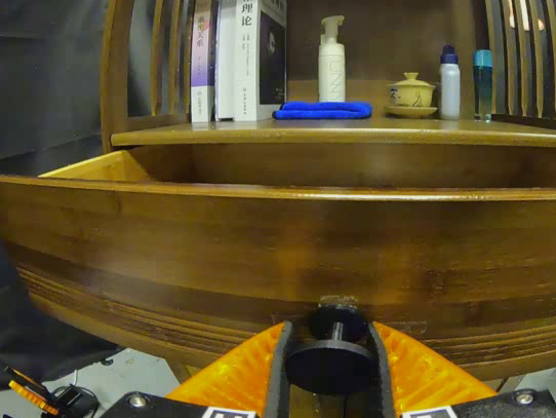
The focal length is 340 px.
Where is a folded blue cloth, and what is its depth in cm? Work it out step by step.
Position in the image: (323, 110)
Endpoints: (278, 110), (371, 110)
Size in the image = 371 - 278 = 93 px
True size ~ 13.9 cm
Depth = focal length * true size / size in the image = 340 * 13.9 / 93 = 50.8 cm
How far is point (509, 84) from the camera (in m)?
0.49
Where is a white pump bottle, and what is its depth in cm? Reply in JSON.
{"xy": [331, 60], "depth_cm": 50.5}
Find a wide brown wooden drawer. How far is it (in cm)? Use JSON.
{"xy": [358, 263], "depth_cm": 14.1}
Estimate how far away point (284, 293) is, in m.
0.15
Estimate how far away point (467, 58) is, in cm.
58.0
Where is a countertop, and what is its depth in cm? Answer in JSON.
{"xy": [546, 134], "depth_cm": 28.6}
